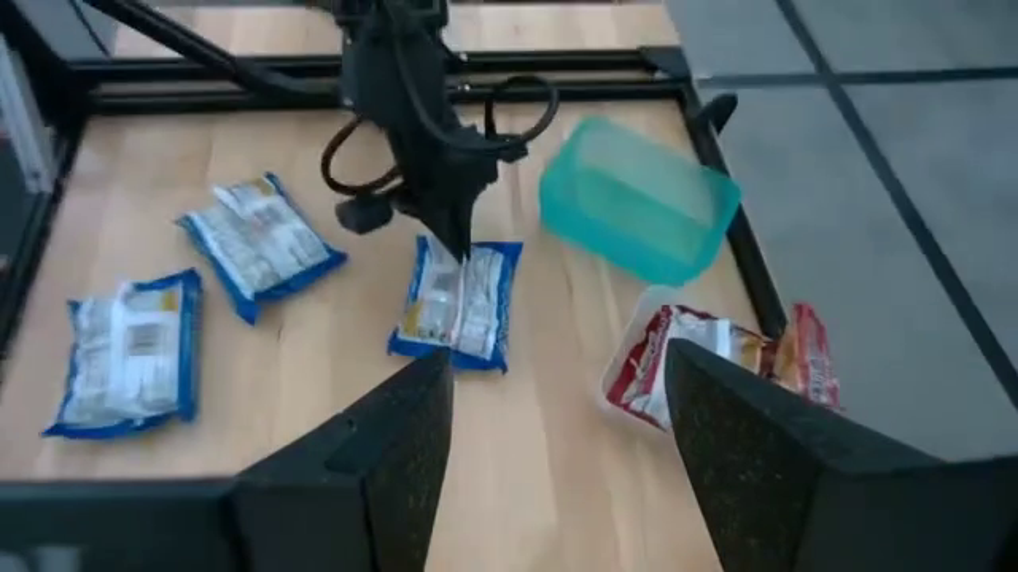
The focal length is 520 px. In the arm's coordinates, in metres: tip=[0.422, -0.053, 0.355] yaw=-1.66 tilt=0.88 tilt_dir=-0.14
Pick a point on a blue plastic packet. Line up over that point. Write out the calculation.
Blue plastic packet: pixel (271, 256)
Going straight down, the gripper lands at: (495, 526)
Offset right in the image ≈ -0.219 m
Offset up in the image ≈ 0.227 m
Image right, in the arm's axes = (cos(yaw), sin(yaw)) = (cos(-1.66), sin(-1.66)) = (-0.089, -0.996)
Image up, in the arm's axes = (-sin(yaw), cos(yaw)) = (0.996, -0.089)
Move = offset right * image right + offset up * image up = -0.219 * (-0.089, -0.996) + 0.227 * (0.996, -0.089) = (0.246, 0.198) m
New position = tip + move = (0.422, -0.053) + (0.246, 0.198) = (0.668, 0.145) m
Length of the move = sqrt(0.246^2 + 0.198^2) = 0.316 m
Lined up before moving (within 0.02 m)? 0.316 >= 0.02, so no
